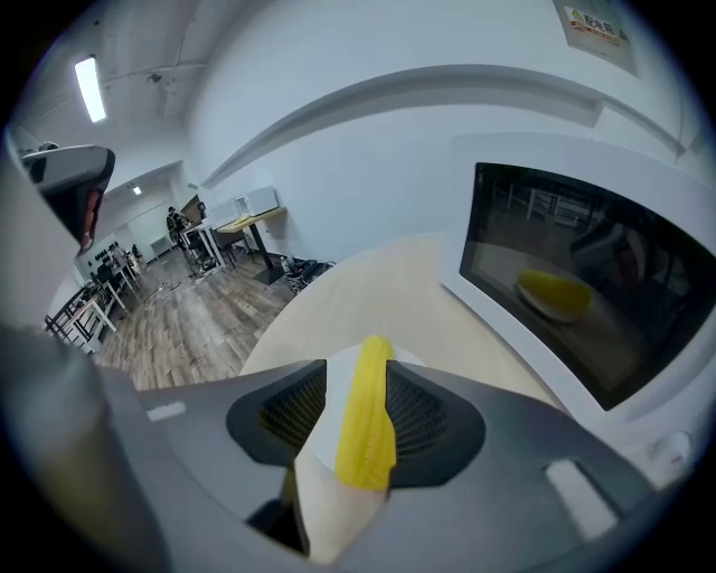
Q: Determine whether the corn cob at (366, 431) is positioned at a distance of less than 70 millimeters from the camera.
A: No.
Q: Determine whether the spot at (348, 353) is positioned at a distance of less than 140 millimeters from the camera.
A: No.
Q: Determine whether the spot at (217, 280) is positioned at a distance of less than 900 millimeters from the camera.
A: No.
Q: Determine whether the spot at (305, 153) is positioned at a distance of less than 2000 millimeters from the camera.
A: Yes.
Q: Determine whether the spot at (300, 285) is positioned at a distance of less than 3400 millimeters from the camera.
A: Yes.
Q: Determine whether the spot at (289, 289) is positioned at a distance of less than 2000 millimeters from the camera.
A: Yes.
